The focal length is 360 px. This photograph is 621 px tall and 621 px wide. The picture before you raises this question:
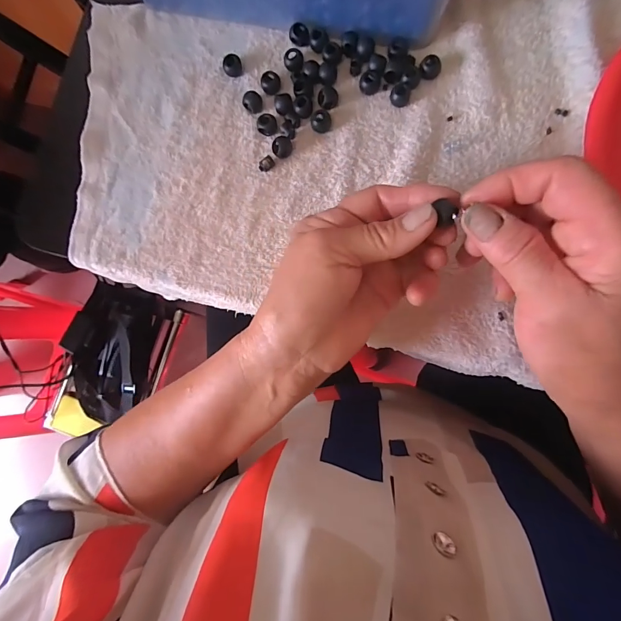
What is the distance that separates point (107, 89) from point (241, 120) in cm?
12.2

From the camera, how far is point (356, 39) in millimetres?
279

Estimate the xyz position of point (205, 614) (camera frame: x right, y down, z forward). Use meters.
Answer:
(-0.046, 0.133, 0.159)

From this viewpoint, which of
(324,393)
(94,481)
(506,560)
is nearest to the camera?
(506,560)

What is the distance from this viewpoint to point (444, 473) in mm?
251

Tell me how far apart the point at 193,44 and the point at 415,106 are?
0.193 metres

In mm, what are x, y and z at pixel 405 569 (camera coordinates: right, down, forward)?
(48, 130, 181)

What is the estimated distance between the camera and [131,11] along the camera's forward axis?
0.318 m

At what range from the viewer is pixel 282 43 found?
0.297 m

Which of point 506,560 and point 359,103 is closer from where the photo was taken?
point 506,560

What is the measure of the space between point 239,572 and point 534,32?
0.407m

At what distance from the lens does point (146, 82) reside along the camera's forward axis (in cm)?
30.7

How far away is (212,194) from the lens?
287 mm

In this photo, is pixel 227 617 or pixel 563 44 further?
pixel 563 44

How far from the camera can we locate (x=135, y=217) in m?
0.293

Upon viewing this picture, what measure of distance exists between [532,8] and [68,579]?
48.2 centimetres

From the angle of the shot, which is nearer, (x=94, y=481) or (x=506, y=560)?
(x=506, y=560)

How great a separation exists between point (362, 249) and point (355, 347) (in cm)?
5.9

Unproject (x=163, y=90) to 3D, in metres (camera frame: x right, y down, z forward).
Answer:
(-0.123, -0.183, 0.304)

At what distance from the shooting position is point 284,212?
28.1cm

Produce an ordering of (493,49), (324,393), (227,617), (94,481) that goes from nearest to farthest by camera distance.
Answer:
(227,617) < (94,481) < (493,49) < (324,393)

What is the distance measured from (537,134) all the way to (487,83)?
0.053 metres

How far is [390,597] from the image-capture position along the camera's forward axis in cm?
17.2
